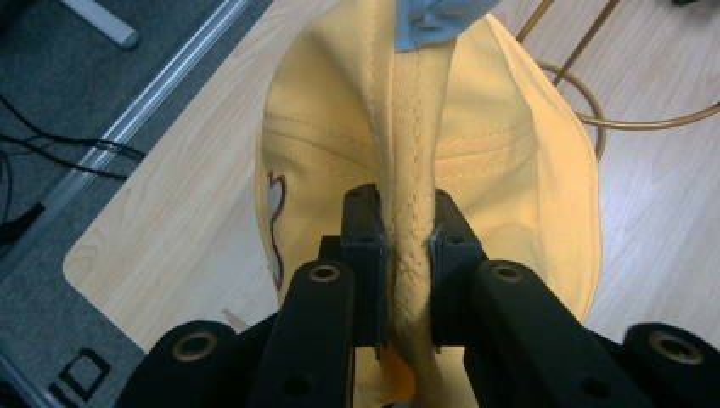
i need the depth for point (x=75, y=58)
Around 124.3 cm
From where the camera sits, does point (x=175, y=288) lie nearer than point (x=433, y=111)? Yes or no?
No
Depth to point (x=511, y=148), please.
Around 14.7 cm
